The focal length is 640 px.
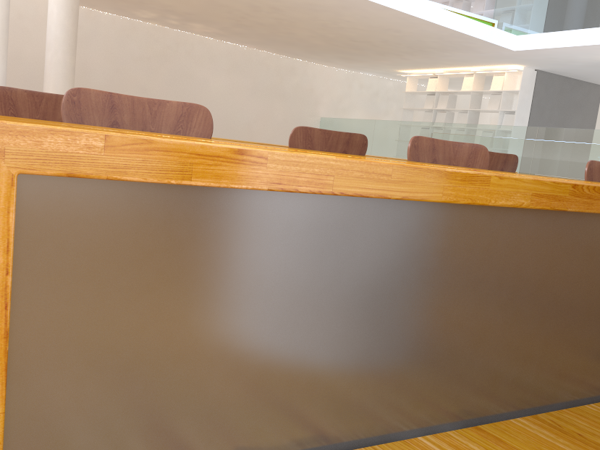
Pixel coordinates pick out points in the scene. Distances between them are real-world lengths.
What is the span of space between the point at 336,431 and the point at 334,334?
147 mm

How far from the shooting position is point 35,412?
67 cm

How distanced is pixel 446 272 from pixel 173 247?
17.5 inches

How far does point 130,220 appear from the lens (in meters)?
0.69

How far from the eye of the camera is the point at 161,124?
163 centimetres

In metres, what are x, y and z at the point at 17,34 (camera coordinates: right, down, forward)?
(-4.60, -3.11, 10.38)

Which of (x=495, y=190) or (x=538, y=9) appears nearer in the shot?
(x=495, y=190)

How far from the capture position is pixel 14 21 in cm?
1032

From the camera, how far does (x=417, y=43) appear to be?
10.2 meters

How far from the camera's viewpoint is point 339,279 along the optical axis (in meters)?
0.86

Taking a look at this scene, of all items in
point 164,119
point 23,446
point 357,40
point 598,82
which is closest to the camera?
point 23,446

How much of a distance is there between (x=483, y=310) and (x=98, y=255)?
0.63m

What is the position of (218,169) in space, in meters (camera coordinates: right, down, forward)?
(-0.09, -0.06, 0.73)

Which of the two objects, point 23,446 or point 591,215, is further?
point 591,215

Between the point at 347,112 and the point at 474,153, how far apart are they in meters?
12.1

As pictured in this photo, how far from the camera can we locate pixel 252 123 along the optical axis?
1299cm

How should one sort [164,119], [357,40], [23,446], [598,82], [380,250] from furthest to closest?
[598,82] → [357,40] → [164,119] → [380,250] → [23,446]

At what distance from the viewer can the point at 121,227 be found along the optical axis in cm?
69

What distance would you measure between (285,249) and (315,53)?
40.0 feet

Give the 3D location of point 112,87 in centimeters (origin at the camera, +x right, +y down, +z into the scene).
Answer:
(-333, -245, 1135)

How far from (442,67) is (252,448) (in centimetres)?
1200

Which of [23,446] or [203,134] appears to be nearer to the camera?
[23,446]

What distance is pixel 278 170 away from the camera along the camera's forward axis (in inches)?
30.4
